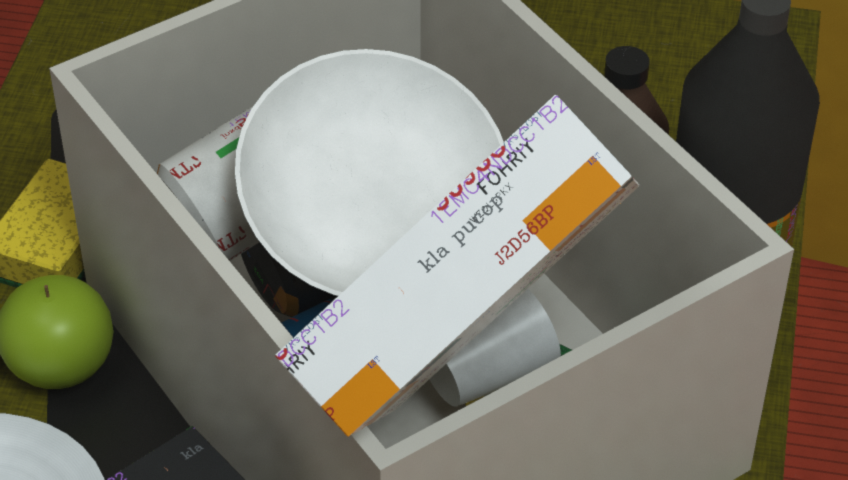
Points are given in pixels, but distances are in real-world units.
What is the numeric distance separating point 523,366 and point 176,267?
0.246 m

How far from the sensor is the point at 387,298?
108.6 centimetres

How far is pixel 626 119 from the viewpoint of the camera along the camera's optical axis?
1.315 meters

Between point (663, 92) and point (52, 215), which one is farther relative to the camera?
point (663, 92)

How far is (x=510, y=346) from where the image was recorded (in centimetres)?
135.2

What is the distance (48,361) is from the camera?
1.389 meters

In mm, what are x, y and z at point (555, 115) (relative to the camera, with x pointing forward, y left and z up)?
(1075, -70, 66)

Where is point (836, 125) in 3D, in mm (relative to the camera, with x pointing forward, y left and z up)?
(2519, -513, 142)

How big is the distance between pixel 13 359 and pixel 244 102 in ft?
0.804

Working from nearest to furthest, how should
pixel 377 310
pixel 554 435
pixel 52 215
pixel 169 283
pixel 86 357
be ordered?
1. pixel 377 310
2. pixel 554 435
3. pixel 169 283
4. pixel 86 357
5. pixel 52 215

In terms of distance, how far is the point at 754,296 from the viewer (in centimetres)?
123.9

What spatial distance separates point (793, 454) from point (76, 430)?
1.274 meters

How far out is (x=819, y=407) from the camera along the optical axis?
2.523 meters

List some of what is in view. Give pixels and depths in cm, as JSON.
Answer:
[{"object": "box", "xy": [457, 268], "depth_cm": 108.2}, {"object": "bowl", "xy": [354, 159], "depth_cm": 134.0}]

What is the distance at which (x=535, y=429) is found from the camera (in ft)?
3.887

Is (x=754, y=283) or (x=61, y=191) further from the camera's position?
(x=61, y=191)

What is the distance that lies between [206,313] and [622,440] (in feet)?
0.889

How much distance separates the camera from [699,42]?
5.571 ft
